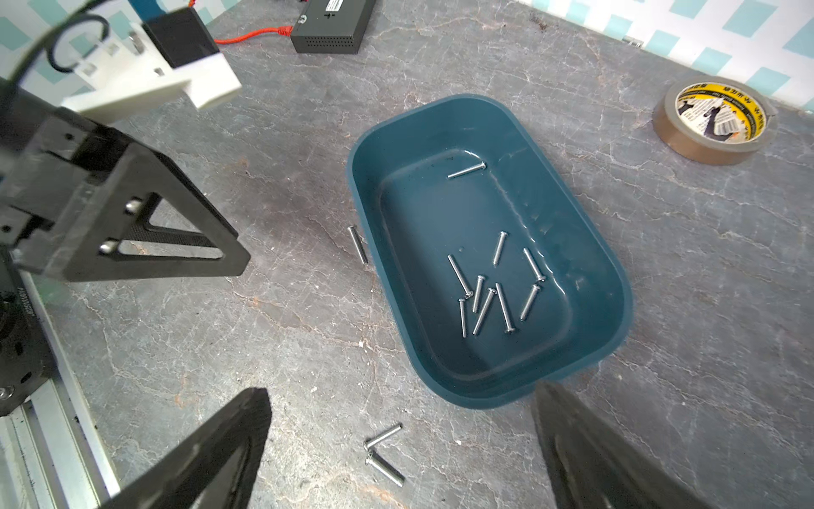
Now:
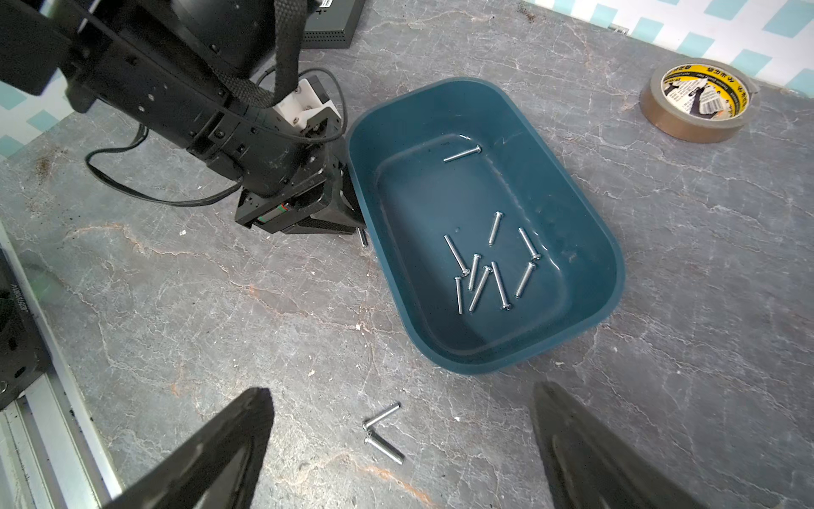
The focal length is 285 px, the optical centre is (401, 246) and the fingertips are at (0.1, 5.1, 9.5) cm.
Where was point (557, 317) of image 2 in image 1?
[562, 344]
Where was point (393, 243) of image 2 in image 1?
[395, 260]
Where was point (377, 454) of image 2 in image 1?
[377, 475]
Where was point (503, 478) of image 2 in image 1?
[503, 505]
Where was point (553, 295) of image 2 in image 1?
[558, 319]
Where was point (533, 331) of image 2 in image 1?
[537, 357]
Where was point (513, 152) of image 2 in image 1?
[517, 170]
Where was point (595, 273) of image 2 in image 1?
[600, 298]
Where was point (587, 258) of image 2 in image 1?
[593, 283]
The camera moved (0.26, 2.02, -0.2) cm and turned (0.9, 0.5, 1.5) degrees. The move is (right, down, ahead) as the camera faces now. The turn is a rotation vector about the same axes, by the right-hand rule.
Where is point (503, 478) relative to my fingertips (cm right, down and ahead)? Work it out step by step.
Same point in image 1: (503, 505)
Lens distortion: small, but non-square pixels can throw off triangulation
Estimated depth ≈ 21.4 cm
Right of the camera ≈ 7.7 cm
Down from the camera ≈ 16.3 cm
From the fingertips = (right, down, depth) − fingertips = (7.7, 16.3, 21.4) − (0.1, 5.1, 9.5) = (7.6, 11.2, 11.9) cm
Between the fingers? no
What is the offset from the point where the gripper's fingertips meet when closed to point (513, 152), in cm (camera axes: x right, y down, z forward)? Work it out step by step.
Same point in image 1: (517, 170)
Lens distortion: small, but non-square pixels can throw off triangulation
Estimated depth ≈ 28.3 cm
Right of the camera ≈ 11.1 cm
Down from the camera ≈ -8.7 cm
From the fingertips = (right, down, depth) − fingertips = (11.1, -8.7, 28.3) − (0.1, 5.1, 9.5) = (11.0, -13.8, 18.8) cm
Between the fingers? no
